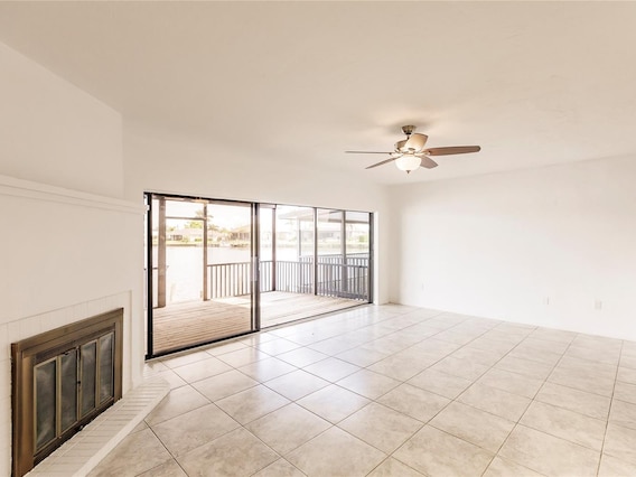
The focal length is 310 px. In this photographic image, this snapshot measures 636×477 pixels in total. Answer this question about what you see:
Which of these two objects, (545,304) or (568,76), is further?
(545,304)

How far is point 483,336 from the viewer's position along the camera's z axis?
4.64 metres

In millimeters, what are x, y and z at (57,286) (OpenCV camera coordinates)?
(-1846, 339, 2295)

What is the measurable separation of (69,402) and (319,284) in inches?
232

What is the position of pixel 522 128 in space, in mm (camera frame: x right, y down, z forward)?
(2226, -1199, 3275)

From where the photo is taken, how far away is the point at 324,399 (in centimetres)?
294

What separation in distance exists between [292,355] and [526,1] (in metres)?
3.94

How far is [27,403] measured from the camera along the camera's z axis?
2009 mm

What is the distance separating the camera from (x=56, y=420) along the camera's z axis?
222 centimetres

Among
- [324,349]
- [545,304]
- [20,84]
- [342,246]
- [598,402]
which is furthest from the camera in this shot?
[342,246]

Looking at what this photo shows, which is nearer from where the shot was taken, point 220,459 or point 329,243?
point 220,459

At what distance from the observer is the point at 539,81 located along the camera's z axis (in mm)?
2299

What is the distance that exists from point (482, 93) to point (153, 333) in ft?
15.7

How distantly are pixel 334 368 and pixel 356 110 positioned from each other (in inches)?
111

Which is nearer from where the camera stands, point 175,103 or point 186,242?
point 175,103

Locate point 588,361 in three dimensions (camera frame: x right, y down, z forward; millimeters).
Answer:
(3330, 1508, 3669)

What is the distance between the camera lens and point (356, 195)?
6329 millimetres

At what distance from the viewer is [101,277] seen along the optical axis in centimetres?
274

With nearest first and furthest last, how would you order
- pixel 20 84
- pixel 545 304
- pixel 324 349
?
1. pixel 20 84
2. pixel 324 349
3. pixel 545 304

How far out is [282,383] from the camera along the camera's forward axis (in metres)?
3.28

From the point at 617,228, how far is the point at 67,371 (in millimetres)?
6698

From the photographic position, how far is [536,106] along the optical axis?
8.99 ft

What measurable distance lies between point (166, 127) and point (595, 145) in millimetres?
5219
